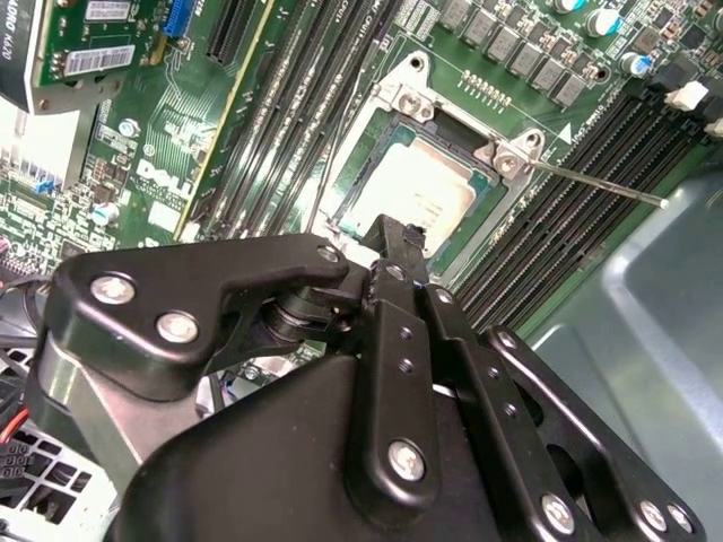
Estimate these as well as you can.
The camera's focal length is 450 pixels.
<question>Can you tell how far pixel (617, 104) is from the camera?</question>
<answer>It's about 16.8 centimeters away.</answer>
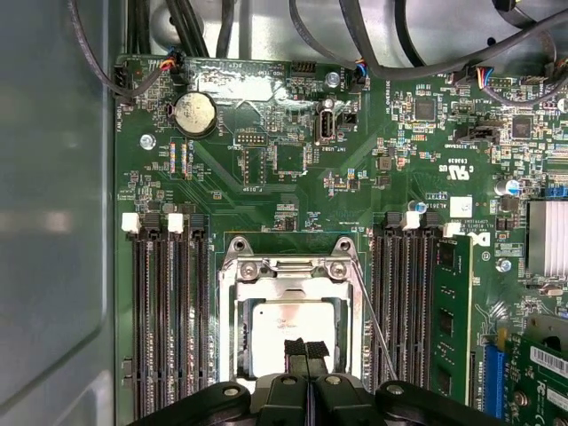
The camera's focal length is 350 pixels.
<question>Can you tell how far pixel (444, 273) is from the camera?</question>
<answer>It's about 18.0 centimeters away.</answer>
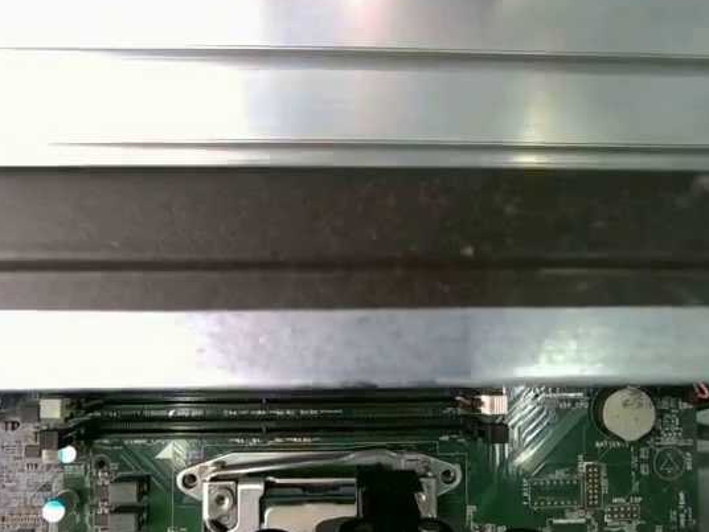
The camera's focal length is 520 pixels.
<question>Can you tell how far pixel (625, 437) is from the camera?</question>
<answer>It's about 18.8 centimeters away.</answer>
